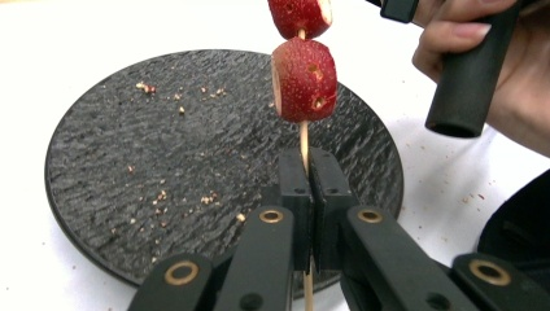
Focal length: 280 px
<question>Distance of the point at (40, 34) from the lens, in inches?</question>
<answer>In camera coordinates, the point at (40, 34) has a depth of 10.2 inches.</answer>
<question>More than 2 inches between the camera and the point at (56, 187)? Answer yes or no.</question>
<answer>Yes</answer>
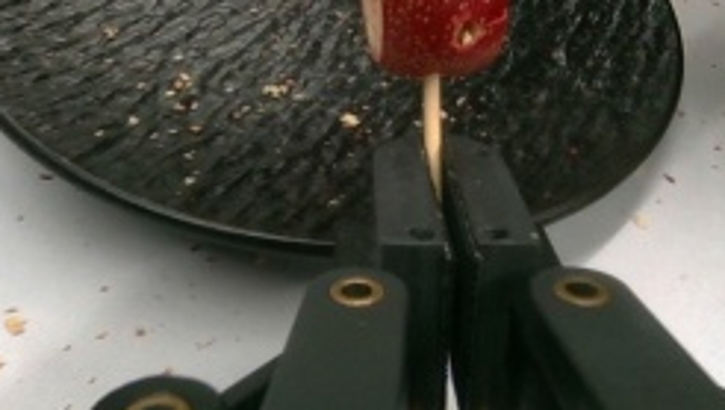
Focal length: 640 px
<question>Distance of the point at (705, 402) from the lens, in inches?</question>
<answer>In camera coordinates, the point at (705, 402) has a depth of 2.1 inches.</answer>
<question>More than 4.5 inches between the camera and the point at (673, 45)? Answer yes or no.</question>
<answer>Yes</answer>
